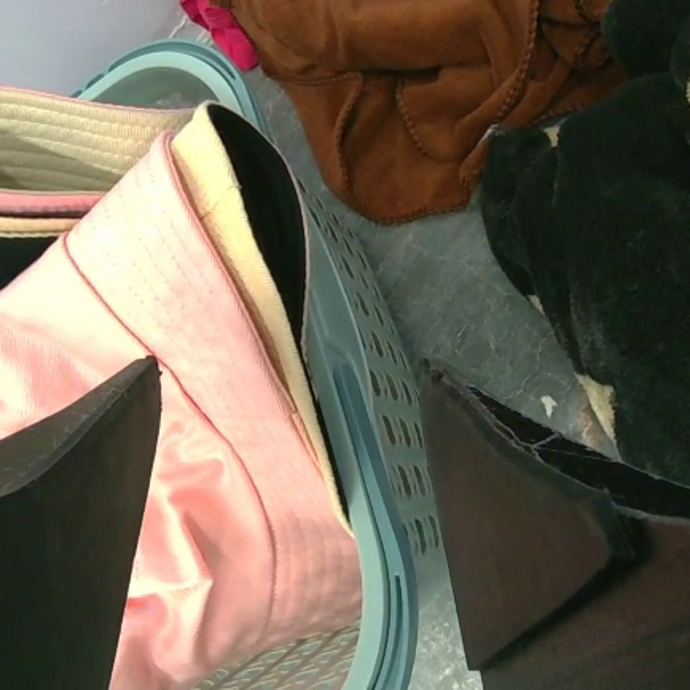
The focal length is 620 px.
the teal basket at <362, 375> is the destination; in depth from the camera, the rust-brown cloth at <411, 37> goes closer
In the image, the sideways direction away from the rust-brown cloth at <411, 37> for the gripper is left.
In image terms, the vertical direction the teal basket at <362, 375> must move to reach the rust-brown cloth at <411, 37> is up.
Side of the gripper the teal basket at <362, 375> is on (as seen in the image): right
